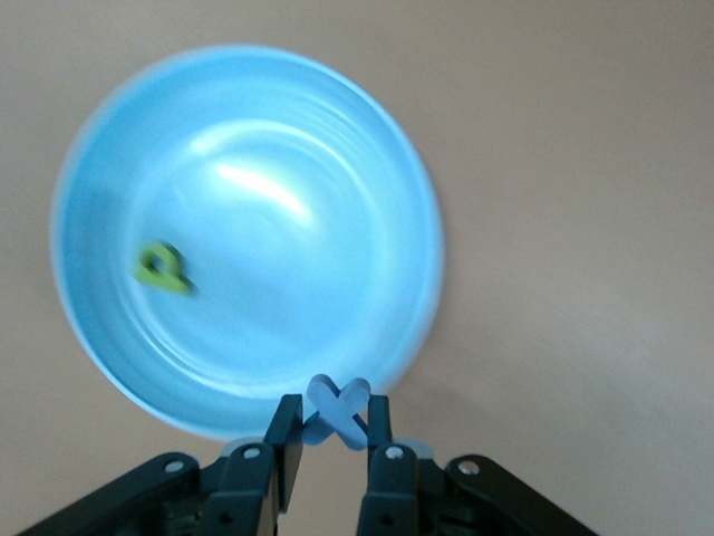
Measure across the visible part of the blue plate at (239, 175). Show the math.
Real span ≈ 19.8 cm
Edge pixels: (61, 299), (425, 174)
Span in pixels = √((425 − 61)² + (299 − 174)²) = 385 px
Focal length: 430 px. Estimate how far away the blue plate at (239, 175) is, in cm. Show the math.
Depth = focal length × real span ÷ span in pixels = 430 × 19.8 ÷ 385 = 22.1 cm
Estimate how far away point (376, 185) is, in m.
0.225
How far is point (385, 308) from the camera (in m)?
0.229
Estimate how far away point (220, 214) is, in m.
0.239
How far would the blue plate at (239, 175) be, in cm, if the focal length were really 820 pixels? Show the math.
Depth = focal length × real span ÷ span in pixels = 820 × 19.8 ÷ 385 = 42.2 cm
